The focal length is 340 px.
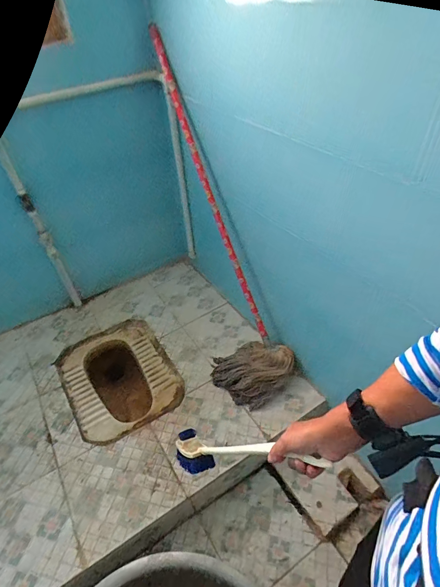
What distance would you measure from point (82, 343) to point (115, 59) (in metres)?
1.10

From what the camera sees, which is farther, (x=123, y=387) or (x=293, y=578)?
(x=123, y=387)

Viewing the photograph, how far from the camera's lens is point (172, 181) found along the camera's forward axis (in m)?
1.40

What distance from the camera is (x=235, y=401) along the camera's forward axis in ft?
3.94

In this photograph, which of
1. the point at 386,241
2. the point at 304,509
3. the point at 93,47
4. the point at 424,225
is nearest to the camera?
the point at 424,225

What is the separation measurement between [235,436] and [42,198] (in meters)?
1.39

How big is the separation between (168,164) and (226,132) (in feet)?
1.18

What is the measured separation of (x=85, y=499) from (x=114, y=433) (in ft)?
0.67

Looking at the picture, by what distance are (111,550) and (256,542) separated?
422 millimetres

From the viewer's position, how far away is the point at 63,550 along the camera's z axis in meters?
0.90

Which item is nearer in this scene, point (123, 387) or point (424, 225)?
point (424, 225)

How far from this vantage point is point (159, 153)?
1365mm

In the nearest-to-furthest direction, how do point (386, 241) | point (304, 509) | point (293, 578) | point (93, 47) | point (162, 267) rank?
point (386, 241) → point (293, 578) → point (304, 509) → point (93, 47) → point (162, 267)

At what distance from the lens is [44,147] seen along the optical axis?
152.7cm

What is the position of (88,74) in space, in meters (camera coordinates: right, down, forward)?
(-0.509, -0.848, 1.325)

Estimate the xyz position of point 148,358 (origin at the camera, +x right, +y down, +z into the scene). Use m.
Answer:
(-0.293, 0.266, 1.405)

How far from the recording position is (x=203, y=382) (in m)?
1.28

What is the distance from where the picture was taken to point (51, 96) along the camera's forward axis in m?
1.43

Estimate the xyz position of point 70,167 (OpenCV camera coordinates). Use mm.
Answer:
(-684, -575, 1562)

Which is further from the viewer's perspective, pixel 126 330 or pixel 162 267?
pixel 162 267

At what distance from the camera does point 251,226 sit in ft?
3.81

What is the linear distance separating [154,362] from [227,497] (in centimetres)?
55.1

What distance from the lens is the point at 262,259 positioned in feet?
3.93
